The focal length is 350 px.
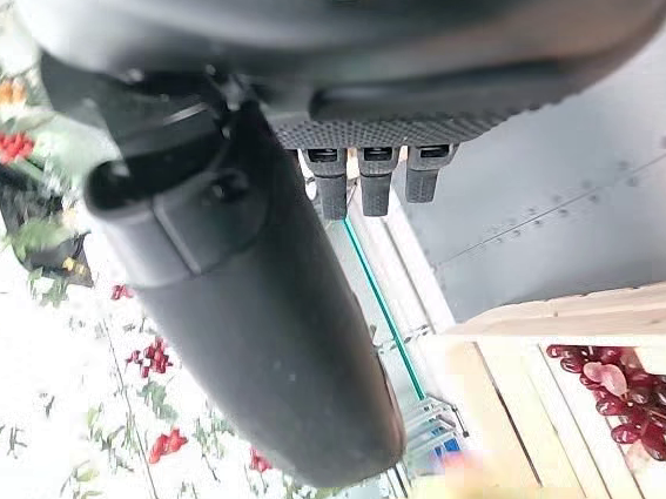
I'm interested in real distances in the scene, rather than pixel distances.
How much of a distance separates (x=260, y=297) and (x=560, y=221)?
43.6 cm

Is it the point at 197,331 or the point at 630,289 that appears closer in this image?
the point at 197,331

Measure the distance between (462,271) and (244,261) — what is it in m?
0.620

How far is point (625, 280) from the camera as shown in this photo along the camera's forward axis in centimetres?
36.1

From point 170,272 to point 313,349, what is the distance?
0.033 meters

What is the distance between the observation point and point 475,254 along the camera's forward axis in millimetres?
581

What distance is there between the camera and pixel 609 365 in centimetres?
38.8

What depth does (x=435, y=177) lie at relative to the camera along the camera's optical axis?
0.458 ft

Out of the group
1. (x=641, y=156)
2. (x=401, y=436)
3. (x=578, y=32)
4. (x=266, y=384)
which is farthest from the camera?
(x=641, y=156)

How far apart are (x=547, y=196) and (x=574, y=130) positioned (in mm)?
80

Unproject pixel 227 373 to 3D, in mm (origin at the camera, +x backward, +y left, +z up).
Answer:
(-75, 22, -26)

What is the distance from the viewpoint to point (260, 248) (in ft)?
0.218

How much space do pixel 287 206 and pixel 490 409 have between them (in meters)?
0.621

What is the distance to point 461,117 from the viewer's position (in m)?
0.070

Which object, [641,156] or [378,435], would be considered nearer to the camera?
[378,435]

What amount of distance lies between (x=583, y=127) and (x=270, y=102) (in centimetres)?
38.8

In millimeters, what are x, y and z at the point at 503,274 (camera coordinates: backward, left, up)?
(-532, -254, -36)

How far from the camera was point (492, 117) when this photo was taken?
0.070 metres

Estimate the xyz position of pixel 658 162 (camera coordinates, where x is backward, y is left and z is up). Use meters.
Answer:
(-0.296, -0.270, 0.072)

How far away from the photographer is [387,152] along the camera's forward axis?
118mm

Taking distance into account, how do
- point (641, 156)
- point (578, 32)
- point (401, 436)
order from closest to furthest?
point (578, 32)
point (401, 436)
point (641, 156)

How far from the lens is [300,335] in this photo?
0.248ft

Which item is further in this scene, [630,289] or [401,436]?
[630,289]
